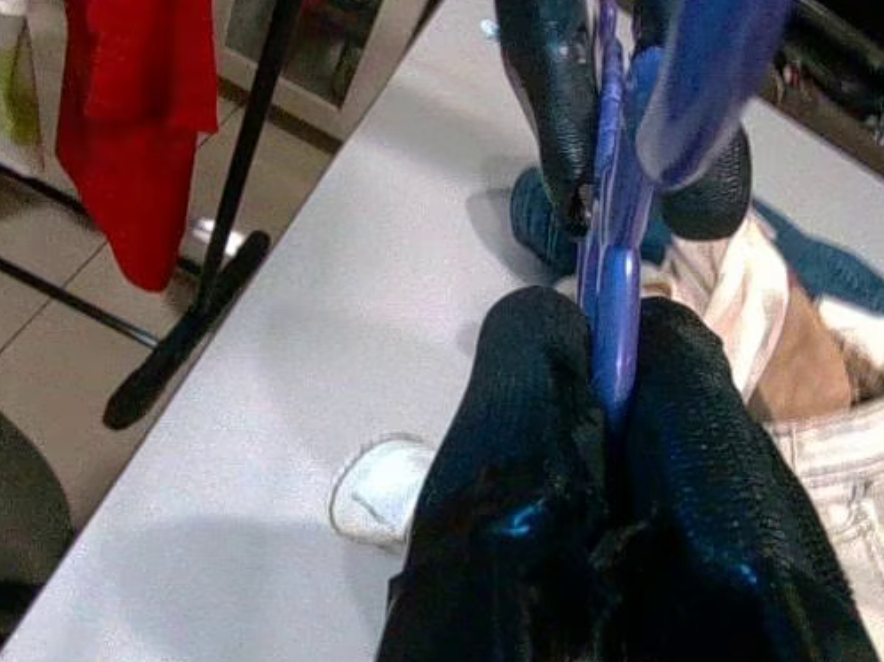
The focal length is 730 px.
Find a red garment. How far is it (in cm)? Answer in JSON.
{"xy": [139, 45], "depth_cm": 69.7}
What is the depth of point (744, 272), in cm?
38.7
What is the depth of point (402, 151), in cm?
47.4
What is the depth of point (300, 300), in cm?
35.9
